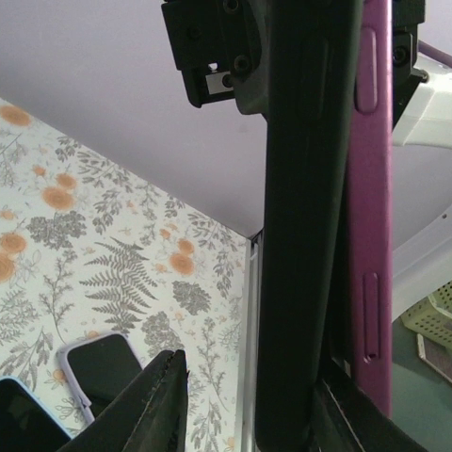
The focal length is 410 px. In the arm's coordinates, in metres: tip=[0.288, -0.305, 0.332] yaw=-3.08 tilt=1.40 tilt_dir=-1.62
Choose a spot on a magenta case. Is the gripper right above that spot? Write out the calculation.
Magenta case: at (371, 120)
Going straight down, the gripper lands at: (244, 372)
Gap right in the image ≈ -0.012 m (measured in the arm's xy plane; from this camera angle, the point appears right of the landing spot)
Gap up in the image ≈ 0.010 m
Image right, in the arm's axes = (cos(yaw), sin(yaw)) = (cos(-3.08), sin(-3.08)) = (-0.998, -0.062)
Image up, in the arm's axes = (-sin(yaw), cos(yaw)) = (0.062, -0.998)
Move = gap right × image right + gap up × image up = -0.012 × (-0.998, -0.062) + 0.010 × (0.062, -0.998) = (0.013, -0.009) m
Target = tip + move = (0.288, -0.305) + (0.013, -0.009) = (0.301, -0.314) m
Length of the move = √(0.013² + (-0.009)²) = 0.016 m
Lined up (within 0.02 m)? 0.016 < 0.02, so yes
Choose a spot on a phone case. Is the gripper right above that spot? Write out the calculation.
Phone case: at (8, 377)
Going straight down, the gripper lands at: (244, 372)
Gap right in the image ≈ -0.046 m
Gap up in the image ≈ 0.149 m
Image right, in the arm's axes = (cos(yaw), sin(yaw)) = (cos(-3.08), sin(-3.08)) = (-0.998, -0.062)
Image up, in the arm's axes = (-sin(yaw), cos(yaw)) = (0.062, -0.998)
Move = gap right × image right + gap up × image up = -0.046 × (-0.998, -0.062) + 0.149 × (0.062, -0.998) = (0.055, -0.146) m
Target = tip + move = (0.288, -0.305) + (0.055, -0.146) = (0.343, -0.451) m
Length of the move = √(0.055² + (-0.146)²) = 0.156 m
Lined up (within 0.02 m)? 0.156 ≥ 0.02, so no
